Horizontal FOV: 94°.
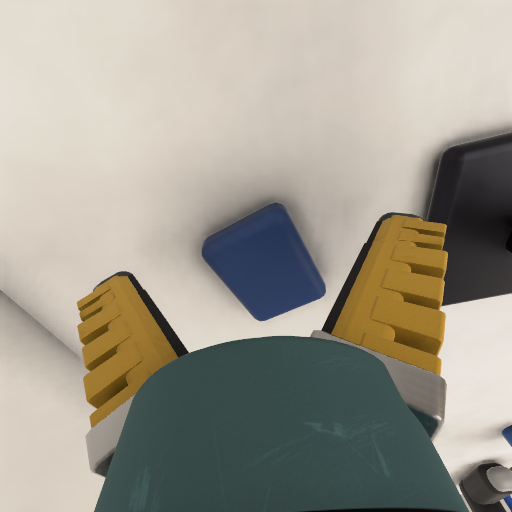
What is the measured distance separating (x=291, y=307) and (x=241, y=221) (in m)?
0.073

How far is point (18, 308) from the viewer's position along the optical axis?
186mm

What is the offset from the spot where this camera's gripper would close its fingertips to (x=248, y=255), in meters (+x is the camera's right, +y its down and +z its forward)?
(-0.004, -0.006, 0.025)

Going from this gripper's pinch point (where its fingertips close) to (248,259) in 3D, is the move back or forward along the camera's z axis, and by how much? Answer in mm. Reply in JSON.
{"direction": "forward", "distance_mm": 26}

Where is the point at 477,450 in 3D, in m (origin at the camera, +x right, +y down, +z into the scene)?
(0.443, 0.389, 0.477)

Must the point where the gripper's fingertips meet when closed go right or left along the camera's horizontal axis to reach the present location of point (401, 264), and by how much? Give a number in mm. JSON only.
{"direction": "right", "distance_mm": 46}

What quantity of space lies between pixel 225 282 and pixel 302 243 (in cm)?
5.5

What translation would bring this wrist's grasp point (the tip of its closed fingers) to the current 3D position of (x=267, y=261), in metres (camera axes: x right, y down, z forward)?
(0.007, -0.003, 0.028)

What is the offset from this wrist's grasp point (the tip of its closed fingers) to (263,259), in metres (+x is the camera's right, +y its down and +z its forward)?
(0.005, -0.004, 0.027)

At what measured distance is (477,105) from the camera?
0.403ft

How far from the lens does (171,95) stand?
0.372 ft

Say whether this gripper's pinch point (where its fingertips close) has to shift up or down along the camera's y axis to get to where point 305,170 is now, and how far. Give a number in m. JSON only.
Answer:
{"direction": "up", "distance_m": 0.055}

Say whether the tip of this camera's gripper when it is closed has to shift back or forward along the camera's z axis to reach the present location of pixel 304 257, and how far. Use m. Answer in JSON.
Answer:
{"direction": "forward", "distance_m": 0.030}

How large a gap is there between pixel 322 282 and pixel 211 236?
0.081 m

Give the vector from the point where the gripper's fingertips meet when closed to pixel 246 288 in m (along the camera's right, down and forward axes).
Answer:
(-0.006, 0.015, 0.040)

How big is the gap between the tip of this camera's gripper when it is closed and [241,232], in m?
0.028

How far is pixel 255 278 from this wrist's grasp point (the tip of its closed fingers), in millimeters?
36

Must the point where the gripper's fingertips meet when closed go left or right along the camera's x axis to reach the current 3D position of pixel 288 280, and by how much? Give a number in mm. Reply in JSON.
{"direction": "right", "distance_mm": 21}

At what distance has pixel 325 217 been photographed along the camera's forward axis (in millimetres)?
156

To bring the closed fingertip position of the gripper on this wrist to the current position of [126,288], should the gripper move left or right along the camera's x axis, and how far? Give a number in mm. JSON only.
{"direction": "left", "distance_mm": 54}
